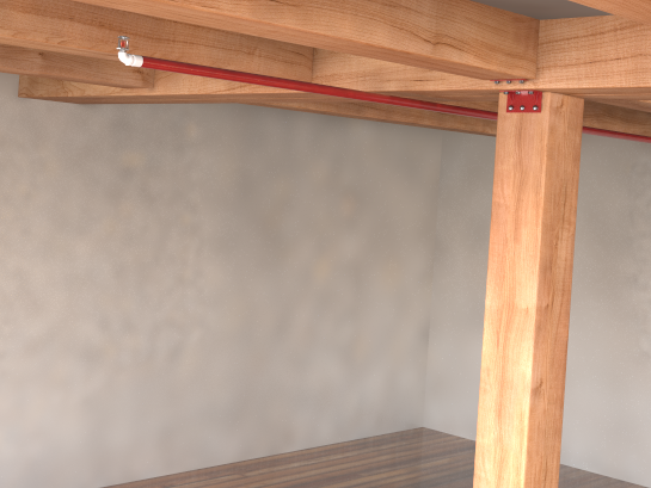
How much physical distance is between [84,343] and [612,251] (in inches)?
192

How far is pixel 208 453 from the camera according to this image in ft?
31.5

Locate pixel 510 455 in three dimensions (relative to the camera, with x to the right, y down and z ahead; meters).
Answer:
(0.85, 0.97, 4.89)

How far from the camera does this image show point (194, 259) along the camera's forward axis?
9.27m

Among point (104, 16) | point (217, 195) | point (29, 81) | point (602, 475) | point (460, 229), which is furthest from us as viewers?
point (460, 229)

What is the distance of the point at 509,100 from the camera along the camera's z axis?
4.89m

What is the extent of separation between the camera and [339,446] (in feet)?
34.7

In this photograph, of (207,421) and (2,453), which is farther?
(207,421)

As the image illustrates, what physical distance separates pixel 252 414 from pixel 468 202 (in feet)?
10.6

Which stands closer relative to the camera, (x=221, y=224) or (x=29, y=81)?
(x=29, y=81)

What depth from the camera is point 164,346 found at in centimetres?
915

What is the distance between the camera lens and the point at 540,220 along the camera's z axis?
4.77 meters

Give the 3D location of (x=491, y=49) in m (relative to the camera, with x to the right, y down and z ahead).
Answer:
(0.70, -0.82, 4.41)

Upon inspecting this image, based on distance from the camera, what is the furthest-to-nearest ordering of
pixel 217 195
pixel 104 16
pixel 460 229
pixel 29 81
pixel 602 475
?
pixel 460 229, pixel 602 475, pixel 217 195, pixel 29 81, pixel 104 16

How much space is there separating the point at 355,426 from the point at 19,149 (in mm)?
4609

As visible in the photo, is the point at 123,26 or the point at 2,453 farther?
the point at 2,453

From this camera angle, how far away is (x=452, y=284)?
37.2 ft

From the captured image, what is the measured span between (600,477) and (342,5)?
7292 millimetres

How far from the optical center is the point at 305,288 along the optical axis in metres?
10.2

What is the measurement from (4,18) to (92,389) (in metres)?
4.76

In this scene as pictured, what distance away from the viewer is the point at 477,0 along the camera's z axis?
14.0 ft

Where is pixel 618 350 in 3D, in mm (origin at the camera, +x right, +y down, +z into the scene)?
(2756, 1002, 9879)

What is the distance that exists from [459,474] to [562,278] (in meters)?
5.24
